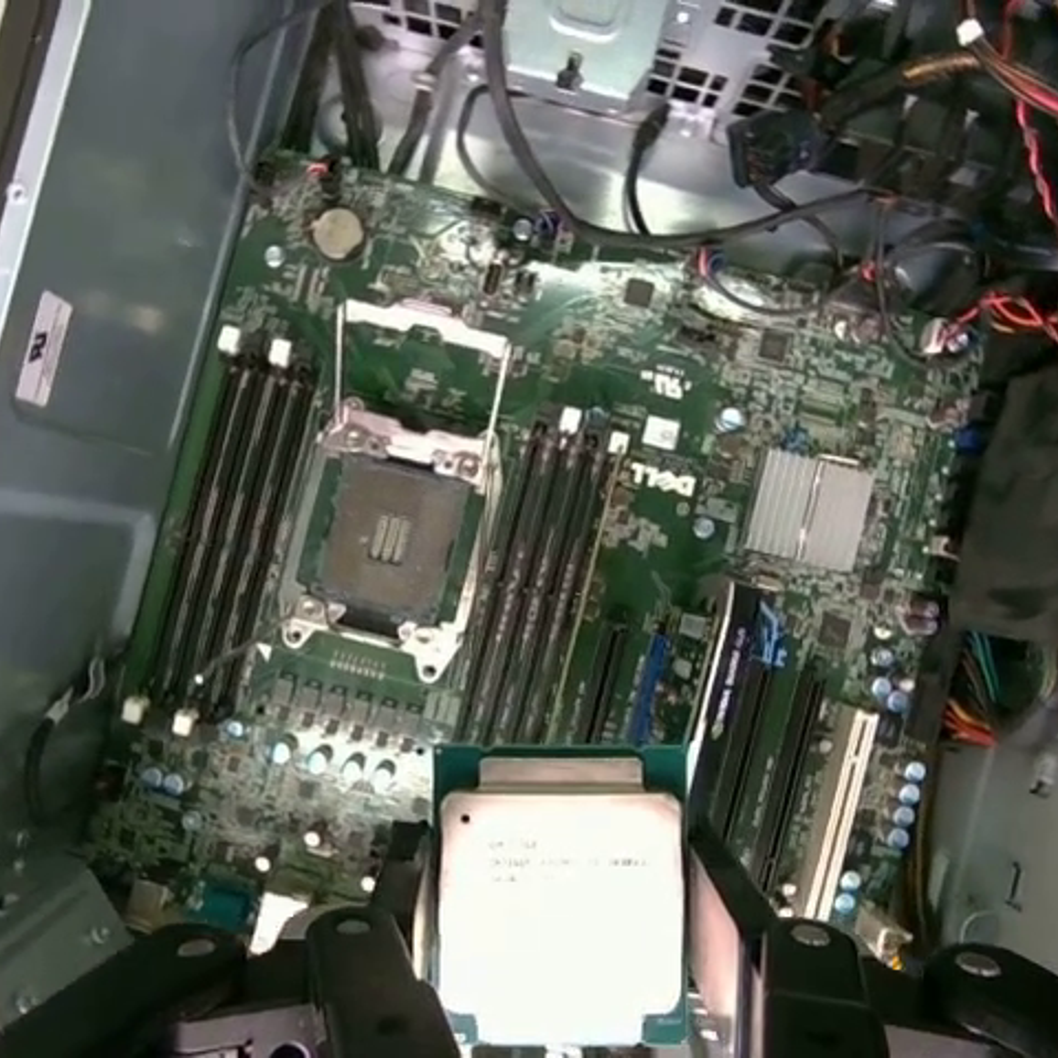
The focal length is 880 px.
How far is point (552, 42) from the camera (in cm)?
27.1
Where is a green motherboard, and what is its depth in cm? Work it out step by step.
Pixel: (512, 486)
Endpoints: (164, 523), (911, 672)
Apparent size = sqrt((911 - 164)^2 + (672 - 523)^2) = 762 px
Physical size ≈ 30.7 cm
Distance = focal length * physical size / apparent size = 880 * 30.7 / 762 = 35.5 cm
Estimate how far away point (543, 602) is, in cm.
34.6
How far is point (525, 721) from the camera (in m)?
0.347
